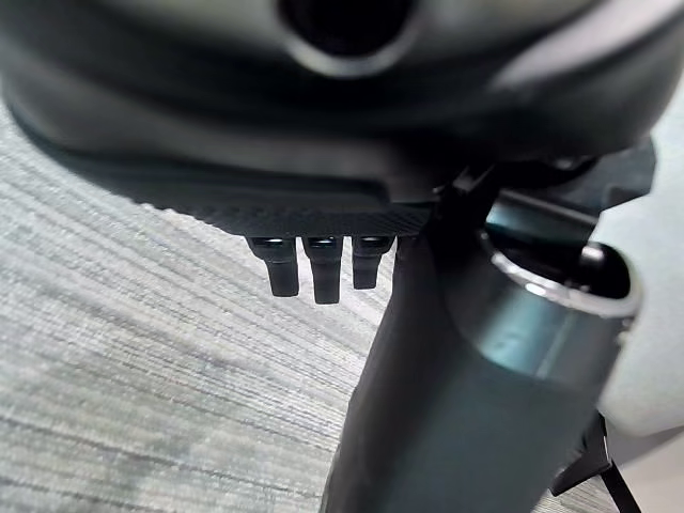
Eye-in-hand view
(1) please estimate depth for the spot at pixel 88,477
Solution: 15.7 centimeters.
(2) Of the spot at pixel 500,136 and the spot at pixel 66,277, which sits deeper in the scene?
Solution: The spot at pixel 66,277.
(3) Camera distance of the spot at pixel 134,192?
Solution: 6.3 centimeters.
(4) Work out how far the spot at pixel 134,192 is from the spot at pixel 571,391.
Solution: 8.5 centimeters.
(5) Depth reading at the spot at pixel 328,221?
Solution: 8.1 centimeters.
